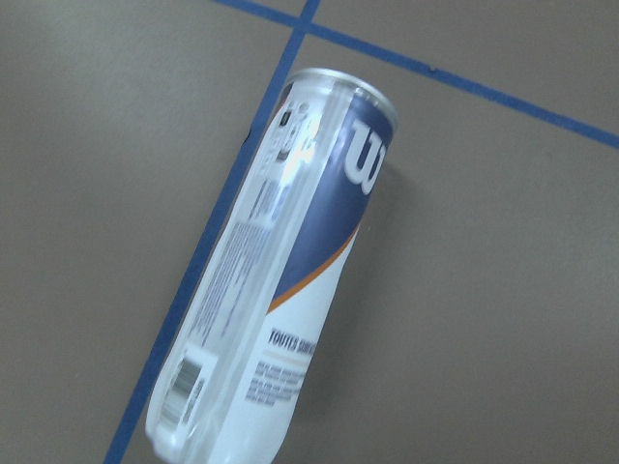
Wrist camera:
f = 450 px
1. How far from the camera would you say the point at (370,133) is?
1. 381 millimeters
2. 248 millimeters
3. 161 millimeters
2
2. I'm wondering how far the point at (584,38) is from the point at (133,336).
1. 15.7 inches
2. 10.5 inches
1
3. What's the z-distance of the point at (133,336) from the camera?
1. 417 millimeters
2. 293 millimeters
2
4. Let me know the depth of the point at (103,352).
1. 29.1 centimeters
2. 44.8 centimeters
1
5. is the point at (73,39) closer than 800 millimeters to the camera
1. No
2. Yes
2
